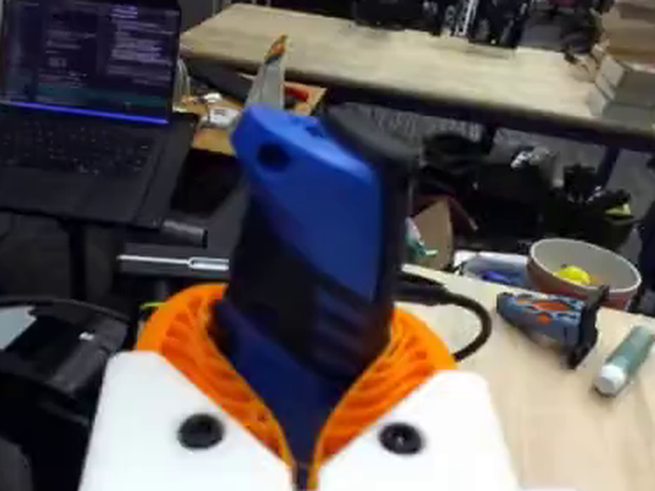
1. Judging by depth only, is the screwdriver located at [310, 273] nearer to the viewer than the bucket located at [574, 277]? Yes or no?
yes
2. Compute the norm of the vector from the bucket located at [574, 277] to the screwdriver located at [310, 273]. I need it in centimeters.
85.9 cm
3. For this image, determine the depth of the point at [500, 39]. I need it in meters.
2.933 m
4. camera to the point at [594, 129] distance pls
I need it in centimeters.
205.5 cm
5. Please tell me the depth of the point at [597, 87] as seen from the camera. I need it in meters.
2.190 m
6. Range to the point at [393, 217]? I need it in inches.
6.4 in
